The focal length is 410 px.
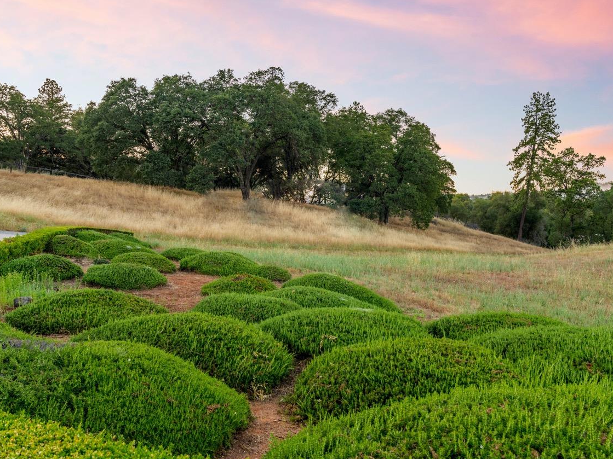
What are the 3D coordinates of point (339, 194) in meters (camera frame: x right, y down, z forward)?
(3.09, -3.22, 37.52)

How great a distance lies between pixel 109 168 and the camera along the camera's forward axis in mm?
41125

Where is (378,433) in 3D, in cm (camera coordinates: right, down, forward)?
(43, 120, 239)

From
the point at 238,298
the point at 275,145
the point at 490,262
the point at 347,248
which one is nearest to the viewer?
the point at 238,298

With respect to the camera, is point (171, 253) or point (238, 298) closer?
point (238, 298)

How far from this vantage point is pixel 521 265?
14.4 meters

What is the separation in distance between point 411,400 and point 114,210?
25.4m

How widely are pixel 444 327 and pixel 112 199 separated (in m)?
27.3

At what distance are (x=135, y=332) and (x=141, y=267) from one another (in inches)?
154

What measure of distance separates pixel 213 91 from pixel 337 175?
17.0 m

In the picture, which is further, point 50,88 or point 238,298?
point 50,88

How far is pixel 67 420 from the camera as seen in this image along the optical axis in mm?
2671

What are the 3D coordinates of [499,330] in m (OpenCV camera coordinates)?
(2.25, 1.17, 4.59)

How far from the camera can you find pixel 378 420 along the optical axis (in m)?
2.54

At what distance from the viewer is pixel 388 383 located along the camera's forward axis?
3224mm

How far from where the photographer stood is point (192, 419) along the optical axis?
2842 mm

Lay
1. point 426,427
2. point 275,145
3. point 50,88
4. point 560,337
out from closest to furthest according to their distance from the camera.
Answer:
1. point 426,427
2. point 560,337
3. point 275,145
4. point 50,88

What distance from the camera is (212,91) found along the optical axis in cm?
3511

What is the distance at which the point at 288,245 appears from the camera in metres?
21.5

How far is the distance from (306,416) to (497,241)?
40.6 meters

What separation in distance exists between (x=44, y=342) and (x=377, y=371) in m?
2.69

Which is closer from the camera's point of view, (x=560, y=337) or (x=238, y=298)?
(x=560, y=337)

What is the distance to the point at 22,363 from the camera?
10.1 ft
